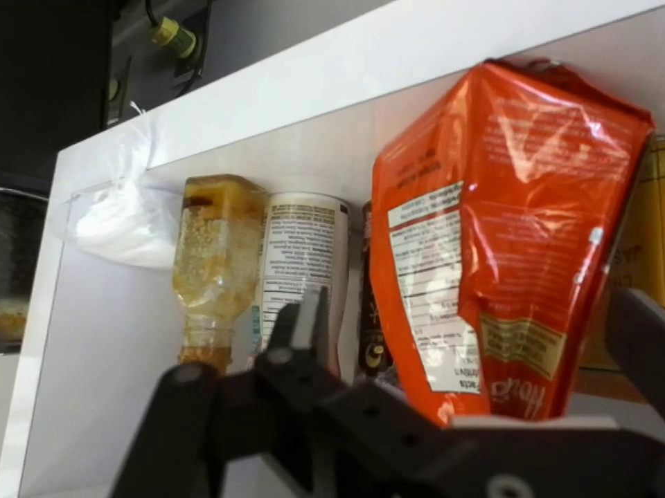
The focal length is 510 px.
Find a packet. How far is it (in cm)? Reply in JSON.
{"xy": [521, 179], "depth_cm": 16.4}
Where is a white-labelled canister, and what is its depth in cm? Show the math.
Pixel: (306, 255)
Endpoints: (259, 275), (347, 285)
Span in pixels = √((347 - 259)² + (285 - 275)²) = 89 px
True span ≈ 5.6 cm
Distance from the camera = focal length · true span / span in pixels = 510 · 5.6 / 89 = 32.1 cm
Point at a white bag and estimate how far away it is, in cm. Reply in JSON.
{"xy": [129, 225], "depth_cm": 32.0}
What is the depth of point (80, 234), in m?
0.343
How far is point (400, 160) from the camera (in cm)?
19.9
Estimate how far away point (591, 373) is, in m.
0.224
